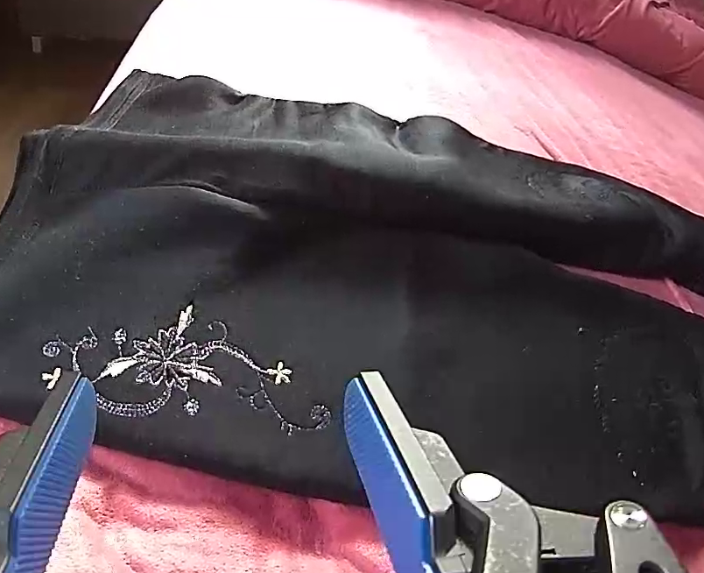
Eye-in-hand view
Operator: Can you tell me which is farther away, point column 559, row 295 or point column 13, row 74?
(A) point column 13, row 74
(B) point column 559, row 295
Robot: A
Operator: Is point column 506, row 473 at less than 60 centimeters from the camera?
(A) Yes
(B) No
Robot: A
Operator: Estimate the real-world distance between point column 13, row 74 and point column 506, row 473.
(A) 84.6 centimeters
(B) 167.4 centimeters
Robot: B
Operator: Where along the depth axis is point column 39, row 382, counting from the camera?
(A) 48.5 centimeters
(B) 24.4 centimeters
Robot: B
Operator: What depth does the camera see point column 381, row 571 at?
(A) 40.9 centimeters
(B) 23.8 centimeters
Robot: B
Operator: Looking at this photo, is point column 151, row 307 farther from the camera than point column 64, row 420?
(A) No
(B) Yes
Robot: B
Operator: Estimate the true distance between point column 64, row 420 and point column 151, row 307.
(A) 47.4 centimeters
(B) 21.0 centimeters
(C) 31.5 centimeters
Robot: B
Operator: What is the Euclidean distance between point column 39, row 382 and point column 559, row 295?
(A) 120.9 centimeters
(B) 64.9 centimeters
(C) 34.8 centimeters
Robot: C
